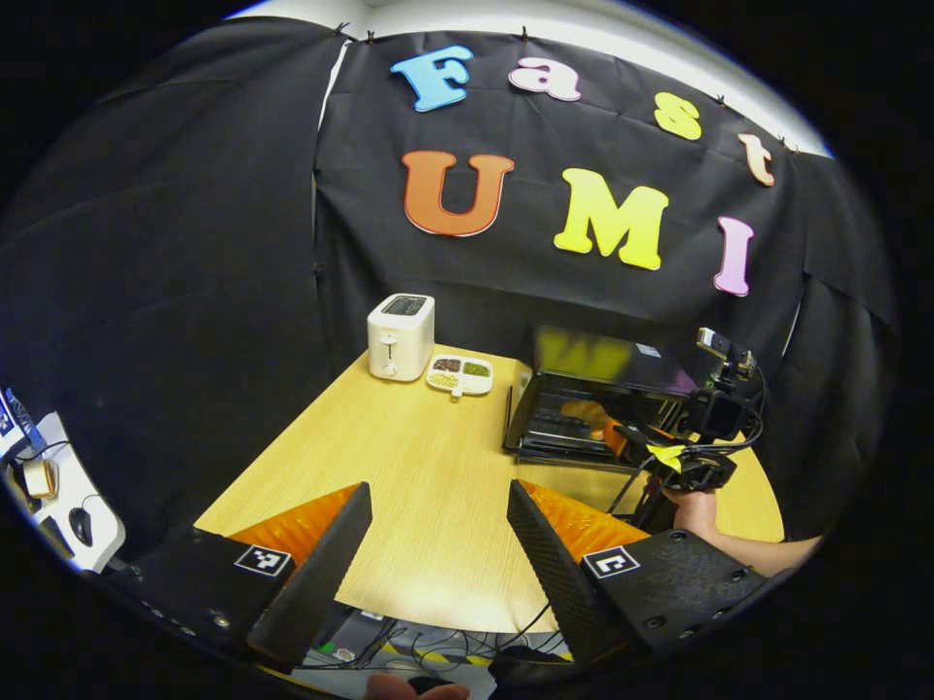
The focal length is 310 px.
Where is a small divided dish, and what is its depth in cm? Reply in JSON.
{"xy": [461, 375], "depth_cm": 68.9}
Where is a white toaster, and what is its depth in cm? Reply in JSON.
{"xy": [400, 319], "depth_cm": 62.0}
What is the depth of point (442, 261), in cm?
83.4
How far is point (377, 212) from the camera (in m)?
0.763
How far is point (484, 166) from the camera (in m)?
0.692
